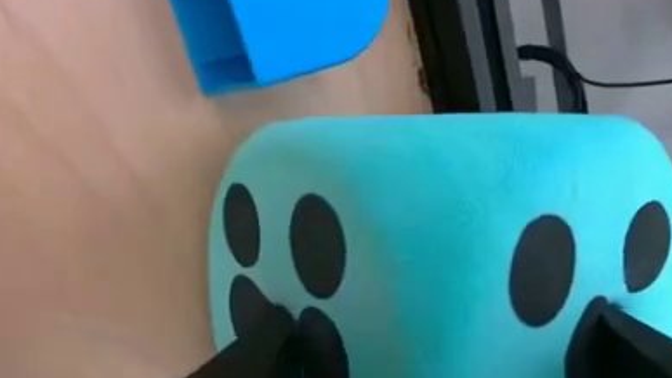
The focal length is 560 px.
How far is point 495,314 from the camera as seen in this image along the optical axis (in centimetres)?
7.3

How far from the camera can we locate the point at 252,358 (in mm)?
82

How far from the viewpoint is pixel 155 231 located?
0.359 feet

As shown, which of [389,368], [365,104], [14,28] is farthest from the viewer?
[365,104]

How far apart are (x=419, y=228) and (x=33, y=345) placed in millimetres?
73

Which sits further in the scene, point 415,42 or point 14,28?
point 415,42

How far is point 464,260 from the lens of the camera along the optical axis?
72mm

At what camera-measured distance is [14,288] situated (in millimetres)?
99

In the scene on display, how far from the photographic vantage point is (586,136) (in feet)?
0.28

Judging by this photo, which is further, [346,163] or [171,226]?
[171,226]

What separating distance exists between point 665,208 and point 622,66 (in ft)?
5.52

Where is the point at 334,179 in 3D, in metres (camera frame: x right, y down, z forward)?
(0.000, -0.001, 0.081)

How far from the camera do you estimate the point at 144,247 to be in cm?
10.9

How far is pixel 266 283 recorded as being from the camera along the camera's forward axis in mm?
94

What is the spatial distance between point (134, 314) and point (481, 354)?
0.223 feet

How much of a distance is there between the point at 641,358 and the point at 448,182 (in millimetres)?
39

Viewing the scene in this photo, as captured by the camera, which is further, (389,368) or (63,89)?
(63,89)

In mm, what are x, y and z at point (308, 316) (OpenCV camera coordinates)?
(-4, 20, 86)

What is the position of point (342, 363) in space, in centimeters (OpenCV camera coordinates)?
(0.1, 2.5, 8.1)

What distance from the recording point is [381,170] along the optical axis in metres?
0.08

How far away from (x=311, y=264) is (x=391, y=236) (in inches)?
0.61

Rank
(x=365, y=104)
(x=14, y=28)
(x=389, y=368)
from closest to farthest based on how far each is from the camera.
(x=389, y=368), (x=14, y=28), (x=365, y=104)
